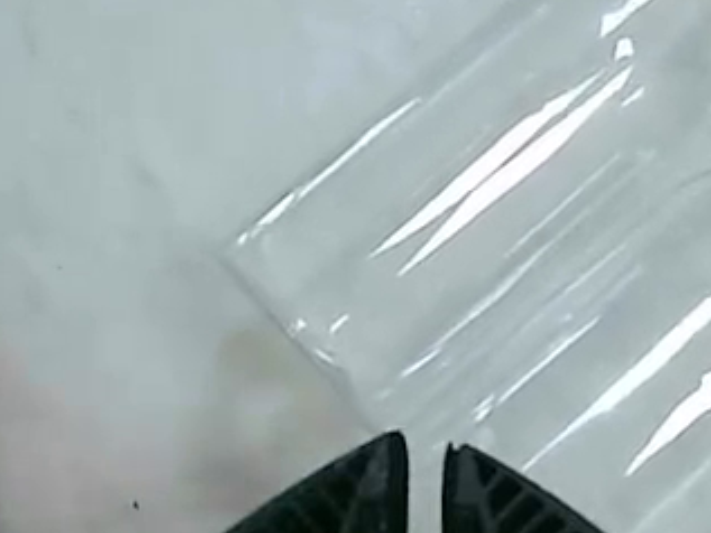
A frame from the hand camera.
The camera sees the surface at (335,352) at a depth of 18.1 cm.
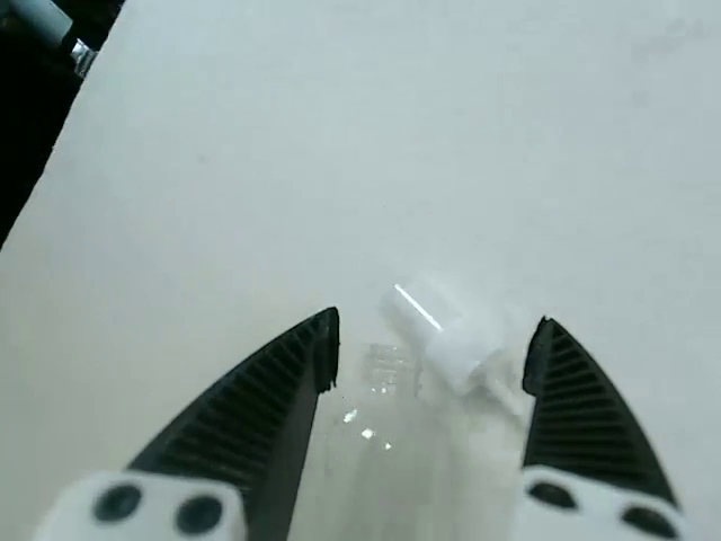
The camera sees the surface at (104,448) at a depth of 24.0 cm.
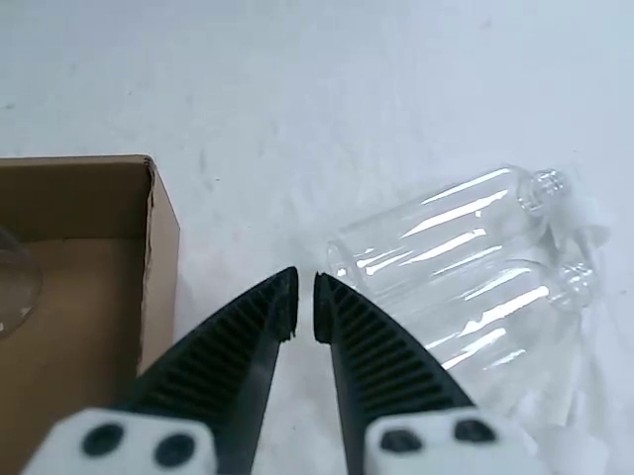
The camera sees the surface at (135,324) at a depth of 19.4 cm.
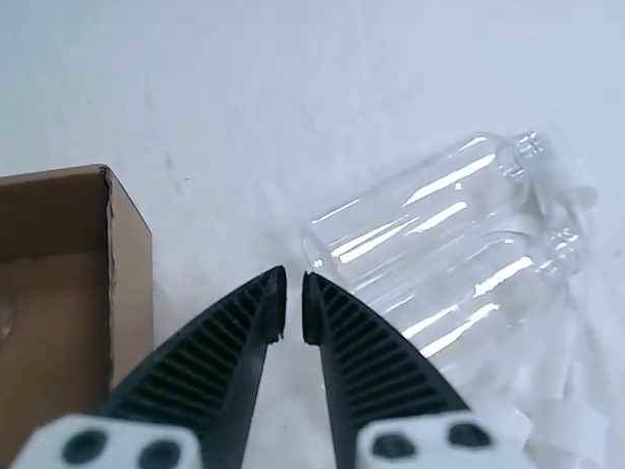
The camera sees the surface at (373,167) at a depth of 23.6 cm.
